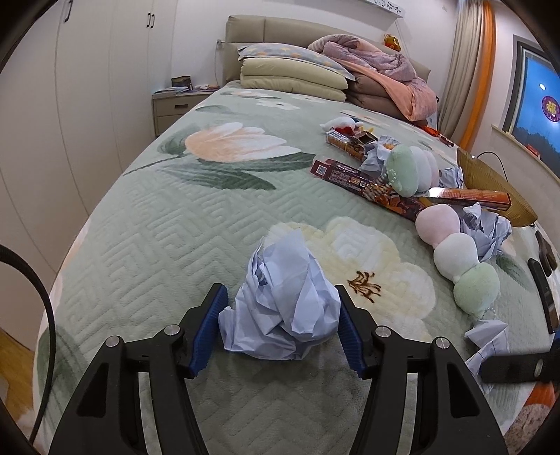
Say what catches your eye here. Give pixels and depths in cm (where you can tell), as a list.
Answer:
- small stuffed toy [345,124]: 33.8 cm
- nightstand [175,105]: 126.0 cm
- golden fan [490,186]
- green floral bedspread [168,224]: 15.1 cm
- crumpled pale-blue paper ball [280,308]: 8.6 cm

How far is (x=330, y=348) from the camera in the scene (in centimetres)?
10.0

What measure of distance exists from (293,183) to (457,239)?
6.61 inches

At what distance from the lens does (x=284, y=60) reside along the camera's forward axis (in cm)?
88.3

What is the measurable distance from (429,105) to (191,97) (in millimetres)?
1664

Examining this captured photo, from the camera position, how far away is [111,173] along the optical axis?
91.3 cm

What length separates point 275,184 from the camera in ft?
0.685

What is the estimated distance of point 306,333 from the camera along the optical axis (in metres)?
0.081

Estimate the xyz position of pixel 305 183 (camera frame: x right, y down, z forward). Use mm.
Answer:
(29, -52, 217)

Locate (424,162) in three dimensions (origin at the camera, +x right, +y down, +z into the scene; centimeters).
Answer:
(16.4, -7.9, 19.1)

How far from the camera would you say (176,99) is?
48.49 inches

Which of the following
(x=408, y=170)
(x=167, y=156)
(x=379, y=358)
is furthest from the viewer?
(x=167, y=156)

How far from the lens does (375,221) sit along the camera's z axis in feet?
0.616

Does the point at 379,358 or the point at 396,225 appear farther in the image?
the point at 396,225

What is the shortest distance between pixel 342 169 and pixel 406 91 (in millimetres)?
1331

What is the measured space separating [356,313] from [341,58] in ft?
4.891

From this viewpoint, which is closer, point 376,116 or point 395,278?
point 395,278

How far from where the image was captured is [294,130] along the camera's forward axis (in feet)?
1.190
